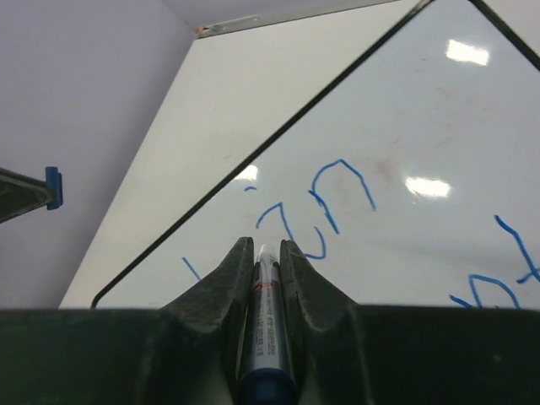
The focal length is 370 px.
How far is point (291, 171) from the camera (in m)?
0.288
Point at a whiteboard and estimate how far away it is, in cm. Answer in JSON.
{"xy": [441, 179], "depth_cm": 25.8}
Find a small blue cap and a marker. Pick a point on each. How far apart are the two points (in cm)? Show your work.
Small blue cap: at (54, 177), depth ≈ 35.3 cm
Marker: at (265, 386), depth ≈ 7.3 cm
Offset in the image plane ≈ 22.0 cm
Depth offset = 35.3 - 7.3 = 28.0 cm
Total distance = √(offset in the image plane² + depth offset²) = √(22.0² + 28.0²) = 35.6 cm
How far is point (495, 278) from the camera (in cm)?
25.1
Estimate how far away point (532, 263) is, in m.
0.244
